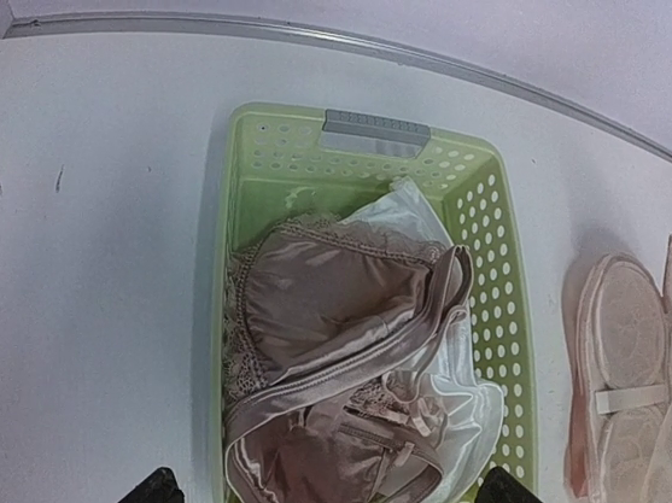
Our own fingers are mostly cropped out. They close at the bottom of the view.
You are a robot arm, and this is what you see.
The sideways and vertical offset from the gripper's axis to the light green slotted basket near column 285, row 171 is 0.038 m to the left and 0.031 m up.
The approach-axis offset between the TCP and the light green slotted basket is 0.261 m.
